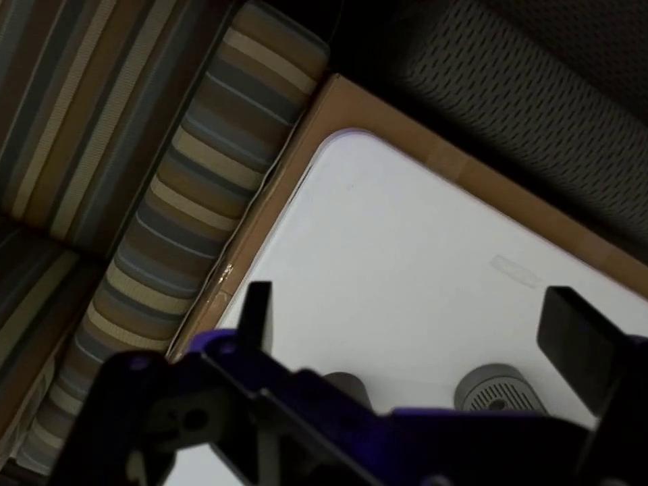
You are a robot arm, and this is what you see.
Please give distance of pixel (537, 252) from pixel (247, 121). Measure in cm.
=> 41.5 cm
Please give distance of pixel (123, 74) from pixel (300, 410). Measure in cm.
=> 81.4 cm
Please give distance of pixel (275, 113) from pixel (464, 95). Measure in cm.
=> 23.9 cm
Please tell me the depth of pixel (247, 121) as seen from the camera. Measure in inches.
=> 24.6 in
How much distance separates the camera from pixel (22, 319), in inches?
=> 27.7 in
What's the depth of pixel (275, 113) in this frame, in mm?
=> 629 mm
